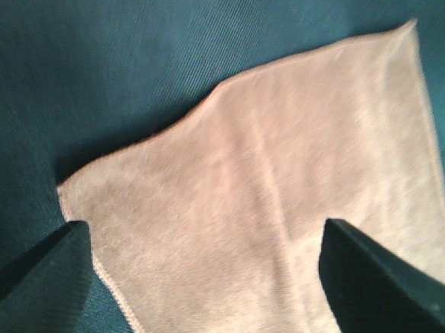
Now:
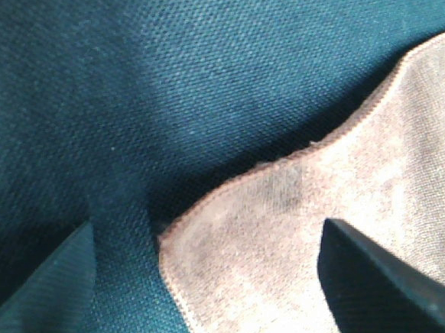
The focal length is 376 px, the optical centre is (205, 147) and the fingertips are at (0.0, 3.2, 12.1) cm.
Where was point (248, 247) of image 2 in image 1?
[123, 201]
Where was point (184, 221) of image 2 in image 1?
[75, 180]
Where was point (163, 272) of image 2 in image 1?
[64, 213]
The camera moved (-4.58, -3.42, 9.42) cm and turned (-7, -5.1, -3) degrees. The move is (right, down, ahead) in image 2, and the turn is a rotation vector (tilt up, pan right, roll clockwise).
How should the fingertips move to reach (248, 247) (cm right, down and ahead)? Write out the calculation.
In image 1: (123, 201)
Lens distortion: small
Corrected for the turn = (123, 201) rotated by (7, 5.1, 3) degrees = (157, 151)
Disparity in y = 151 - 247 = -96 px
Pixels from centre = 151 - 147 = 4 px
Depth = (focal length * move down - pixels from centre * move ahead) / disparity = (376 * (-3.42) - 4 * 9.42) / (-96) = (-1285.92 - 37.68) / (-96) = -1323.6 / (-96) = 13.8 cm
Right of the camera = (x - centre x) * depth / focal length = (248 - 205) * 13.8 / 376 = 1.6 cm
Down from the camera = (y - centre y) * depth / focal length = (247 - 147) * 13.8 / 376 = 3.7 cm
Offset = (right, down, depth) - fingertips = (1.6, 3.7, 13.8) - (0.0, 3.2, 12.1) = (1.6, 0.5, 1.7) cm
Between the fingers? no
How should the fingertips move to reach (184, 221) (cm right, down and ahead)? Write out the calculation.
In image 1: (75, 180)
Lens distortion: small
Corrected for the turn = (75, 180) rotated by (7, 5.1, 3) degrees = (111, 128)
Disparity in y = 128 - 221 = -93 px
Pixels from centre = 128 - 147 = -19 px
Depth = (focal length * move down - pixels from centre * move ahead) / disparity = (376 * (-3.42) - (-19) * 9.42) / (-93) = (-1285.92 - (-178.98)) / (-93) = -1106.94 / (-93) = 11.9 cm
Right of the camera = (x - centre x) * depth / focal length = (184 - 205) * 11.9 / 376 = -0.7 cm
Down from the camera = (y - centre y) * depth / focal length = (221 - 147) * 11.9 / 376 = 2.3 cm
Offset = (right, down, depth) - fingertips = (-0.7, 2.3, 11.9) - (0.0, 3.2, 12.1) = (-0.7, -0.9, -0.2) cm
Between the fingers? yes
